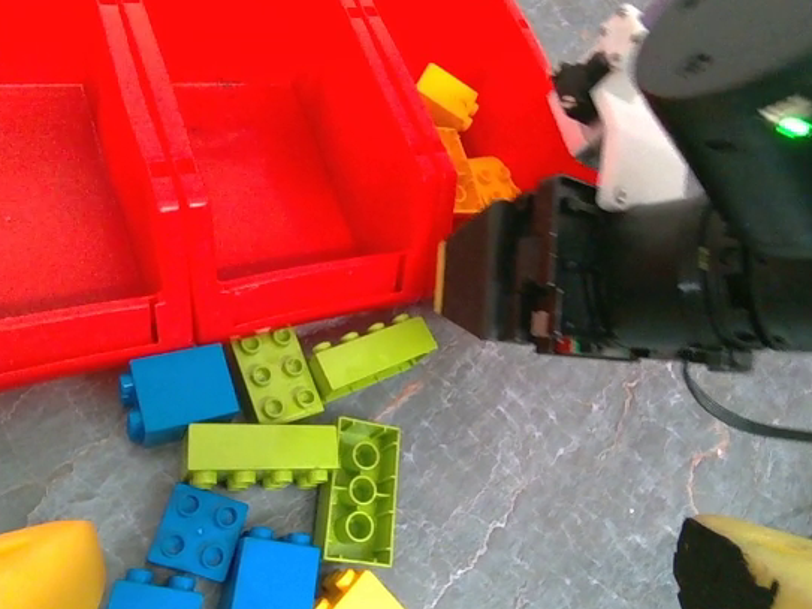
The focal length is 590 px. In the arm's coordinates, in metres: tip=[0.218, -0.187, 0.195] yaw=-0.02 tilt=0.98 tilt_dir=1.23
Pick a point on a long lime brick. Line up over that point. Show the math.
Long lime brick: at (262, 452)
Going straight down, the gripper lands at: (205, 592)
Gap right in the picture ≈ 0.013 m
Gap up in the picture ≈ 0.053 m
Picture right, in the arm's axes = (cos(yaw), sin(yaw)) = (cos(-0.02), sin(-0.02)) = (1.000, -0.020)
Picture up, in the arm's axes = (-sin(yaw), cos(yaw)) = (0.020, 1.000)
Move = gap right * picture right + gap up * picture up = 0.013 * (1.000, -0.020) + 0.053 * (0.020, 1.000) = (0.014, 0.053) m
New position = tip + move = (0.218, -0.187) + (0.014, 0.053) = (0.232, -0.134) m
Distance to move = sqrt(0.014^2 + 0.053^2) = 0.055 m
Lined up to begin with (within 0.02 m)? 0.055 >= 0.02, so no
